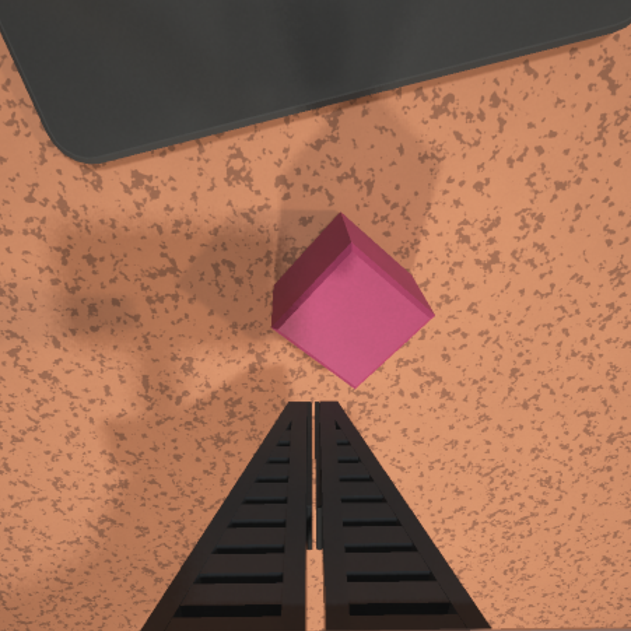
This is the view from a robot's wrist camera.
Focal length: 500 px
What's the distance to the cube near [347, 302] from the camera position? About 126 mm.
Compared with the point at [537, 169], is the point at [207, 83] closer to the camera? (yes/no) Yes.
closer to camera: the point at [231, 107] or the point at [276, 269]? The point at [231, 107].
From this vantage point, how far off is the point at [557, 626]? About 246 mm.
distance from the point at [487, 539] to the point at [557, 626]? About 82 mm.
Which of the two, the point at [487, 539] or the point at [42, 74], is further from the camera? The point at [487, 539].
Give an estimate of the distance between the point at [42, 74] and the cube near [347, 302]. About 90 mm.
